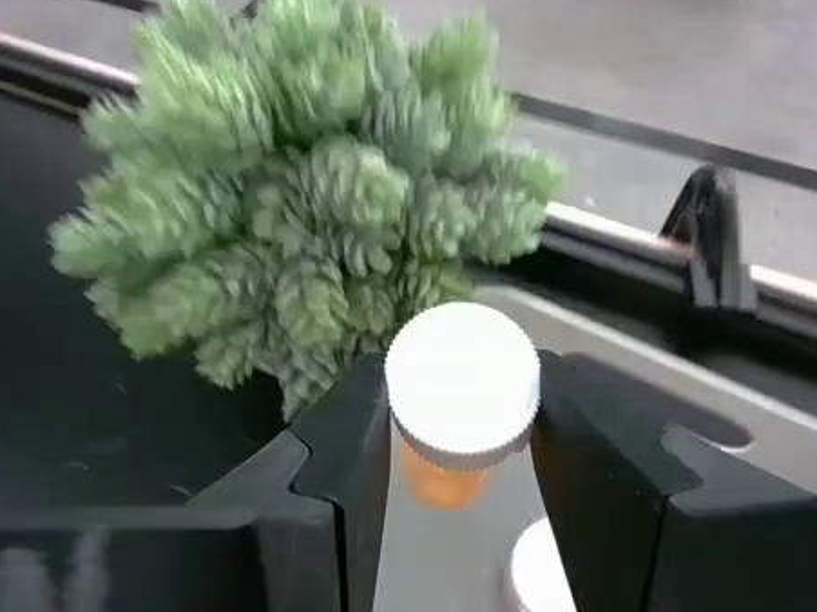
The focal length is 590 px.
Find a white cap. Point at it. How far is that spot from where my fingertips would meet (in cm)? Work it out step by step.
Where the fingertips would meet: at (470, 382), depth ≈ 10.9 cm
White cap: at (462, 366), depth ≈ 9.7 cm
Ahead = object depth − fingertip depth = 9.7 − 10.9 = -1.2 cm
Right of the fingertips ≈ -0.2 cm
Down from the fingertips ≈ -0.5 cm
Straight-line distance = √(ahead² + right² + down²) = √((-1.2)² + (-0.2)² + (-0.5)²) = 1.3 cm
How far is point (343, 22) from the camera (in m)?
0.17
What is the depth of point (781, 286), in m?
0.25
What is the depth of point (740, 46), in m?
1.67
